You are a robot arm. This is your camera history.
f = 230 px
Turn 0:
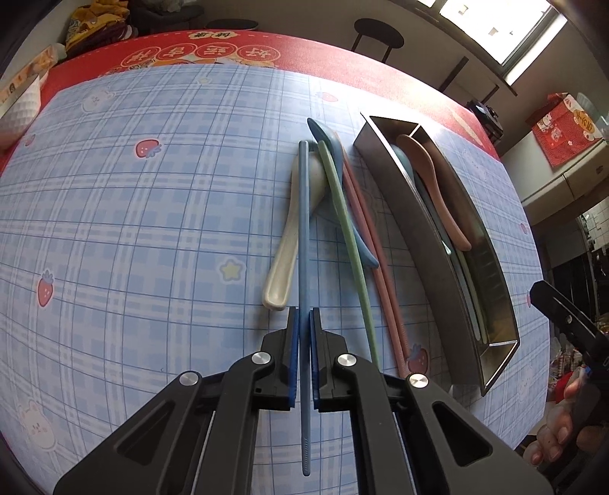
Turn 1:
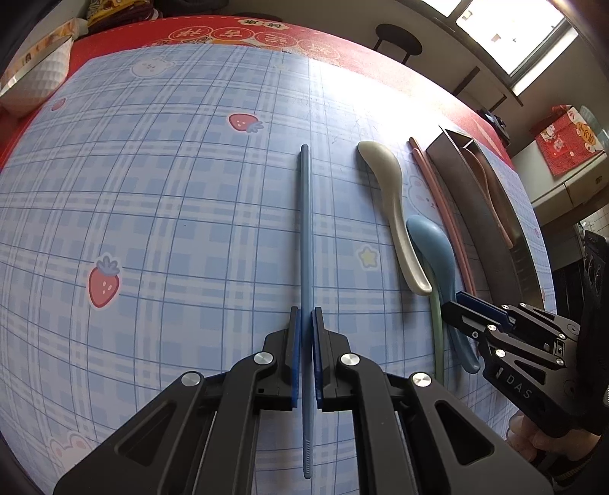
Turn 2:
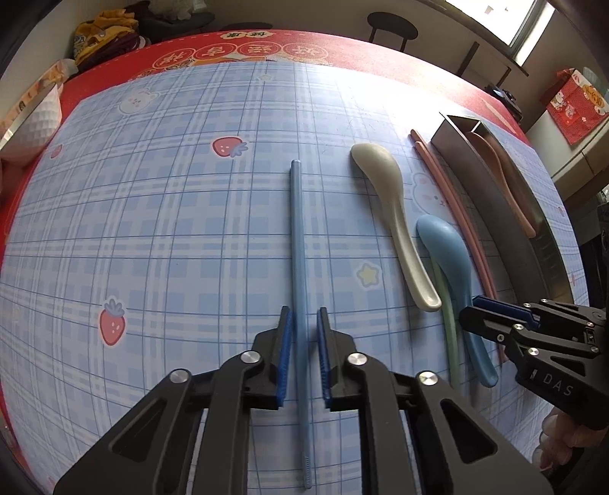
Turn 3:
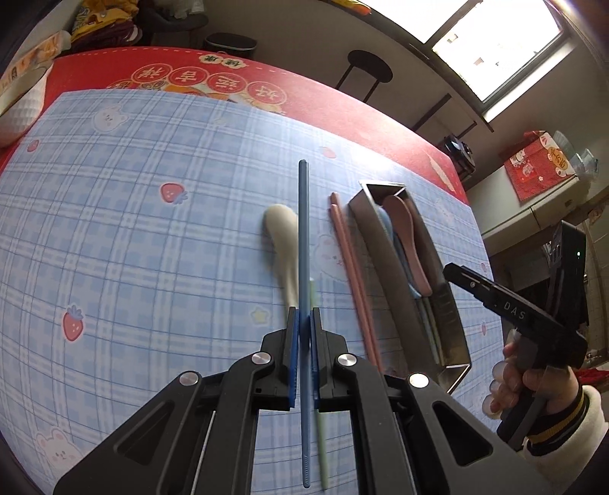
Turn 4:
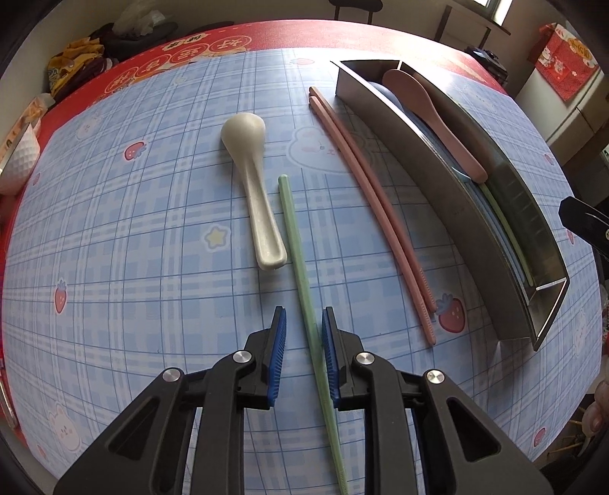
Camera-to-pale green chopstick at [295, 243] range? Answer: 5.5 inches
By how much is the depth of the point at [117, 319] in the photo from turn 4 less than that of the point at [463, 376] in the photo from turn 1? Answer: 1.1 inches
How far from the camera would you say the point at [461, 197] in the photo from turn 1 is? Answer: 8.3 inches
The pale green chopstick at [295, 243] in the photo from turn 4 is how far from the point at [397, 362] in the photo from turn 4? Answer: 3.8 inches
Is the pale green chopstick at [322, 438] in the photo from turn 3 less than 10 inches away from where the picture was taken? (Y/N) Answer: Y
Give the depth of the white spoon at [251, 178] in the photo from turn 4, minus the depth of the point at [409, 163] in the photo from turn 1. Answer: -2.5 inches
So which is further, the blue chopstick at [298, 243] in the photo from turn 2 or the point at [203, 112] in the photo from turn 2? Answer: the point at [203, 112] in the photo from turn 2
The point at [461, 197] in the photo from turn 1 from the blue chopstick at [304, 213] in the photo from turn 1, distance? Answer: 7.4 inches
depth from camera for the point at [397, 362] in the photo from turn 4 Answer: 4.8 inches
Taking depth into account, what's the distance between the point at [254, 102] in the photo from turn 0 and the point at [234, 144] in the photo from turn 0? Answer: 2.9 inches
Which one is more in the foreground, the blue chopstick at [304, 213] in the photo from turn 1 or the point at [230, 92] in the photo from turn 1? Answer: the blue chopstick at [304, 213] in the photo from turn 1
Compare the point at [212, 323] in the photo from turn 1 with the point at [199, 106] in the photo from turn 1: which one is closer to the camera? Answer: the point at [212, 323] in the photo from turn 1
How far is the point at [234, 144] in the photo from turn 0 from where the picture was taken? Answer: 7.5 inches
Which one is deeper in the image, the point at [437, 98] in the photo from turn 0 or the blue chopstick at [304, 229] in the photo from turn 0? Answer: the point at [437, 98] in the photo from turn 0
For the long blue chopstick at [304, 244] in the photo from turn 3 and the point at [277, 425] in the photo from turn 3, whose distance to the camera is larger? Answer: the point at [277, 425] in the photo from turn 3
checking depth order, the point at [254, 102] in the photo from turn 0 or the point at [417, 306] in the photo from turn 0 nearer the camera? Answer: the point at [417, 306] in the photo from turn 0
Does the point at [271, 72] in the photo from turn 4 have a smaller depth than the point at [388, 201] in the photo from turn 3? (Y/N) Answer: Y
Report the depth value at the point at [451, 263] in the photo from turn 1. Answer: 6.3 inches
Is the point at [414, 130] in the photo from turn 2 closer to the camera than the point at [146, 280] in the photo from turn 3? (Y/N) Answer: N
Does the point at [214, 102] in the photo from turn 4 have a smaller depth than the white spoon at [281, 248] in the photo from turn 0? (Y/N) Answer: N
